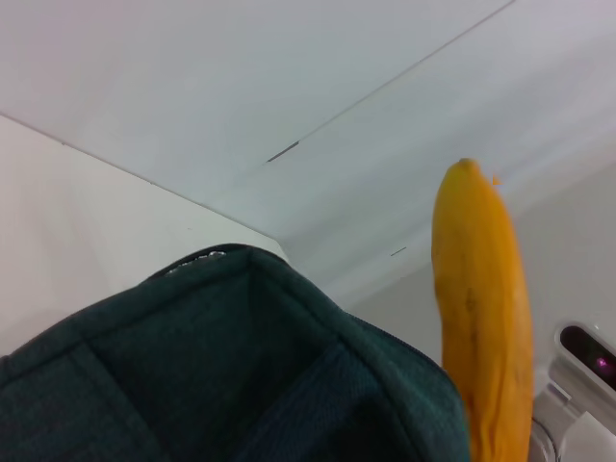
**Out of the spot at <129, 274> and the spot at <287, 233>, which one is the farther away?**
The spot at <287, 233>, by depth.

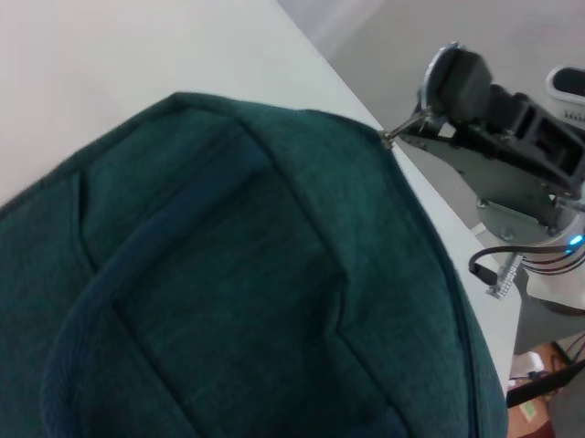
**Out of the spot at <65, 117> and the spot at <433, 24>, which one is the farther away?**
The spot at <433, 24>, by depth.

